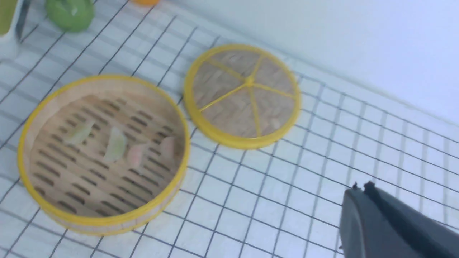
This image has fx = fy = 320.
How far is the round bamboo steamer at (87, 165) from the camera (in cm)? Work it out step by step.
Physical size: about 21.8 cm
Edge pixels: (37, 202), (174, 104)
Size in pixels = sqrt((174 - 37)^2 + (202 - 104)^2) = 168 px
Distance = focal length * physical size / size in pixels = 320 * 21.8 / 168 = 41.5 cm
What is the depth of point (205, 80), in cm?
57.3
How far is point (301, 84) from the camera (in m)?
0.67
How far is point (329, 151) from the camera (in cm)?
60.0
